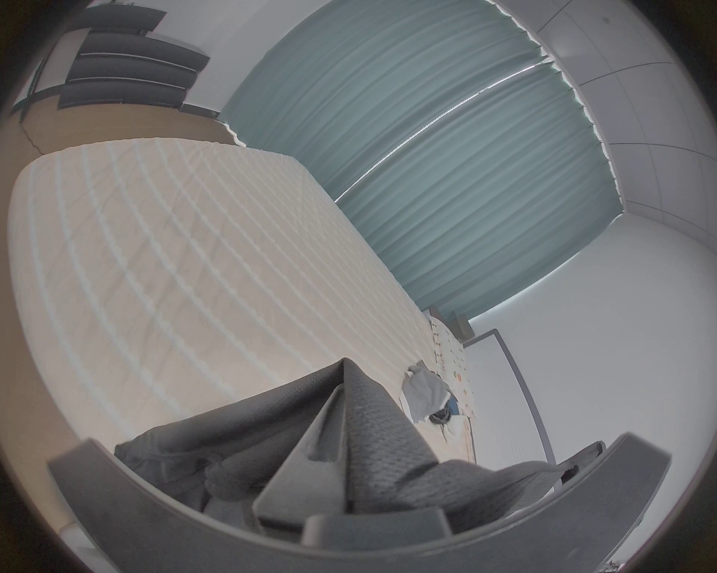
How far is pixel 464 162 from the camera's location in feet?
4.054

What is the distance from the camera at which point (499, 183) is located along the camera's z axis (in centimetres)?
123.2

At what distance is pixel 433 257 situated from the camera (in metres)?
1.637

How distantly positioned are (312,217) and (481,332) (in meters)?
1.683

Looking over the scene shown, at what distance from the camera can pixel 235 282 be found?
0.381 metres

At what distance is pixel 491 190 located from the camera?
1.275 metres

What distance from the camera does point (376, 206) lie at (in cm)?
154.7

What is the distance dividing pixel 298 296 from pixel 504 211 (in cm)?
172.4

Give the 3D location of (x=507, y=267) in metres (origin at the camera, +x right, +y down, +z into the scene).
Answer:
(1.381, -0.174, 1.519)

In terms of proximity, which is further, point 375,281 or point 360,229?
point 360,229

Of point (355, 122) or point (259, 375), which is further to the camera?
point (355, 122)

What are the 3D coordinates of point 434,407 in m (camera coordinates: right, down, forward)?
(0.273, 0.436, 0.598)

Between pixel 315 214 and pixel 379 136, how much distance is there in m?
0.983

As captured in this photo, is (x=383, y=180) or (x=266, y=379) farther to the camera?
(x=383, y=180)

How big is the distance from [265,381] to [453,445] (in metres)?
0.986

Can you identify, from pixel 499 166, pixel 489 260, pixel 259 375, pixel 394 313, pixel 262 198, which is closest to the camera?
pixel 259 375

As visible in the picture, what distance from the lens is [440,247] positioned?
1.584 m

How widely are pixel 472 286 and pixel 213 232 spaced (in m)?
1.929

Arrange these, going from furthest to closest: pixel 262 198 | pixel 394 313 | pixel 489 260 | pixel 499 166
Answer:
pixel 489 260 > pixel 499 166 > pixel 394 313 > pixel 262 198

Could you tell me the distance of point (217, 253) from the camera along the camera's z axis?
0.374 m

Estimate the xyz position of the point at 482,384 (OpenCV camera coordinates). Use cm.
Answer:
(89.0, 70.6, 115.2)

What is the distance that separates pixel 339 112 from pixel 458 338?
2.223 metres

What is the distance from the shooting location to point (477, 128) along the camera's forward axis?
1.085 meters
